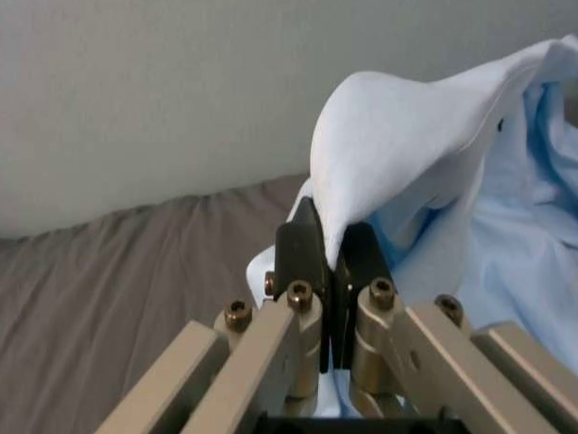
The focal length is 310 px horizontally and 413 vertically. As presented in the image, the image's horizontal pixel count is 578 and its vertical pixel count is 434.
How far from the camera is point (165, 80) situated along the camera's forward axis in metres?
0.46

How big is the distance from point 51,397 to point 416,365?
0.53 metres

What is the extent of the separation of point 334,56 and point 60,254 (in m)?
0.60

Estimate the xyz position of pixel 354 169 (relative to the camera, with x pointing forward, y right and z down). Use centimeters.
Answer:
(11.8, 2.5, -1.4)

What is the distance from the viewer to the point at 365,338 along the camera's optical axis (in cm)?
9.4

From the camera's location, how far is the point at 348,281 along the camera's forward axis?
99 mm

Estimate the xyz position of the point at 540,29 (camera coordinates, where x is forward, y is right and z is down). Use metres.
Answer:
(0.371, 0.305, -0.170)

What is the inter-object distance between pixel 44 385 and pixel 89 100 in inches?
12.82

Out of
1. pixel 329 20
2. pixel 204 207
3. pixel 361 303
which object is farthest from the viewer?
pixel 204 207

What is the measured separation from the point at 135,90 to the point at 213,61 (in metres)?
0.13

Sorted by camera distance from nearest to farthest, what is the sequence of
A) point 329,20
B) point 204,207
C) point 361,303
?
point 361,303
point 329,20
point 204,207

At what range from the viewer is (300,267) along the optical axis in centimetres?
10.7

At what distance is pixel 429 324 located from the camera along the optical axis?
0.243 ft

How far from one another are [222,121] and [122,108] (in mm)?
159

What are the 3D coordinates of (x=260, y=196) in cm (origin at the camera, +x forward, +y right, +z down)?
(54.5, -5.1, -2.8)

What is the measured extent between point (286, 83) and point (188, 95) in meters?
0.15

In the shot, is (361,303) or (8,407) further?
(8,407)

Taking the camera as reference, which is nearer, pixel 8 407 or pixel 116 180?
pixel 8 407

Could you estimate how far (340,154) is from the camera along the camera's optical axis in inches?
4.84

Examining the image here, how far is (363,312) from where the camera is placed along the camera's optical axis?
9.1 cm

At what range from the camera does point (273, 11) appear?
0.39 m

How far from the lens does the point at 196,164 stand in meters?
0.57
